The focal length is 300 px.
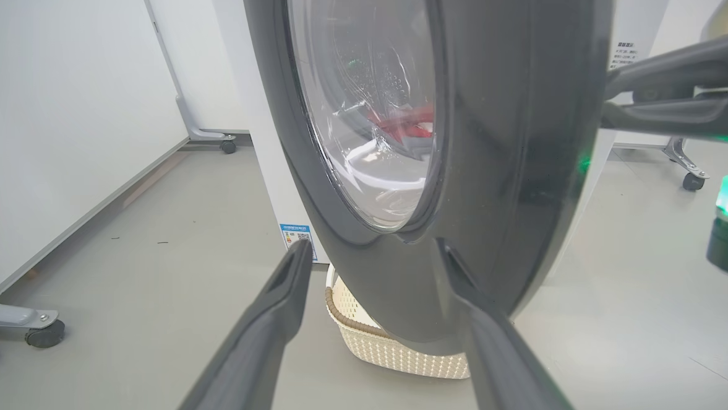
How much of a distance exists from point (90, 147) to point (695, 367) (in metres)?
1.37

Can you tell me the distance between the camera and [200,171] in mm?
1097

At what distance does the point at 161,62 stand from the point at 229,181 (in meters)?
0.46

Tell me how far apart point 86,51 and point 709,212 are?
1727mm

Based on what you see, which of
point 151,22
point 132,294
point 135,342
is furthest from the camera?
point 151,22

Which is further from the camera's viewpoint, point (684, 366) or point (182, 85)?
point (182, 85)

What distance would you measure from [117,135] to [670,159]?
5.990 ft

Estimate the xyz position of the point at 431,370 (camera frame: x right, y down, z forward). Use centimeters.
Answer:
(10.0, 24.3, 43.1)

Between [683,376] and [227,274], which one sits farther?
[227,274]

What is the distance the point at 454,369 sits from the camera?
42.0 centimetres

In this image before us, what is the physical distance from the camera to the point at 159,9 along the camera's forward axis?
943 mm

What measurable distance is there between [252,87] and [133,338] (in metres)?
0.52

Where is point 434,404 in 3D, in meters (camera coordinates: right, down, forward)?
(0.109, 0.305, 0.445)

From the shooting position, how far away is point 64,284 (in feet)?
2.19

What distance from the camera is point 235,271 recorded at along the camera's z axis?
27.33 inches

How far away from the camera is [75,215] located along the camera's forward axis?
0.73m

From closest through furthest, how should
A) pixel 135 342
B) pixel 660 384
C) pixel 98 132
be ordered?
pixel 660 384 < pixel 135 342 < pixel 98 132

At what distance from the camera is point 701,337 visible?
0.50 m

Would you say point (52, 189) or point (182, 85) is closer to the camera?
point (52, 189)

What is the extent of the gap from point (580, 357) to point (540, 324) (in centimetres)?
7.8

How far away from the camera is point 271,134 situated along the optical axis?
497 mm

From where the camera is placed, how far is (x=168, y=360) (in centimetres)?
52.0

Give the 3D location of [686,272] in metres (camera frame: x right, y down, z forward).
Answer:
(0.719, 0.150, 0.626)
